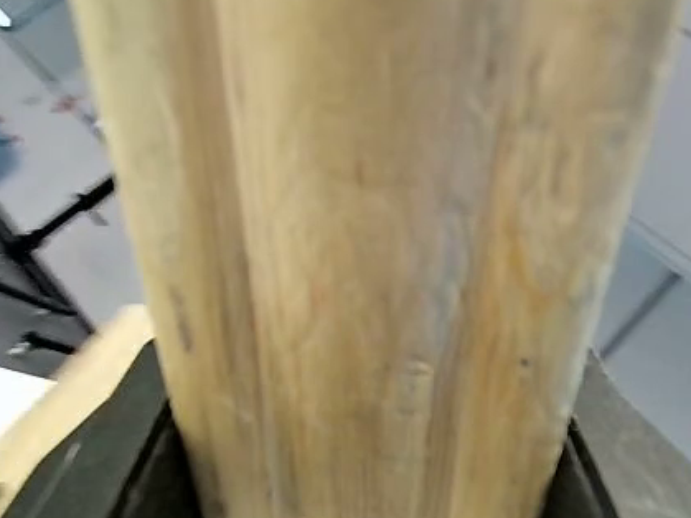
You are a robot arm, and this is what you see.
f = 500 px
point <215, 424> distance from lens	6.2 cm
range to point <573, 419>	6.1 cm
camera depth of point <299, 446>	6.1 cm
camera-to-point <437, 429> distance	5.8 cm
